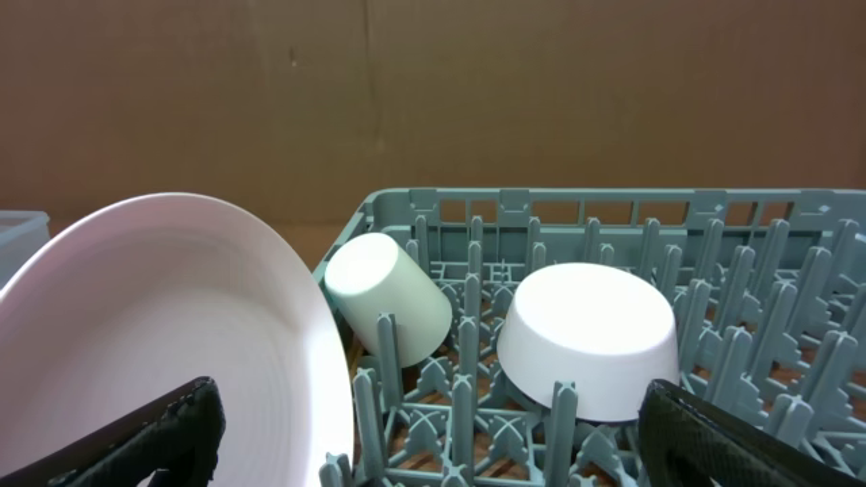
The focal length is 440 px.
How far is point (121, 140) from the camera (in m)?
0.646
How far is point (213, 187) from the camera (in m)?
0.663
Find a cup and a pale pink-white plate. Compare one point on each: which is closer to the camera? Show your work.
Cup: at (376, 283), depth ≈ 28.7 cm
Pale pink-white plate: at (167, 296), depth ≈ 18.8 cm
Compare the depths: 18.8 < 28.7
Closer to the camera: pale pink-white plate
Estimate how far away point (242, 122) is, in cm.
60.9
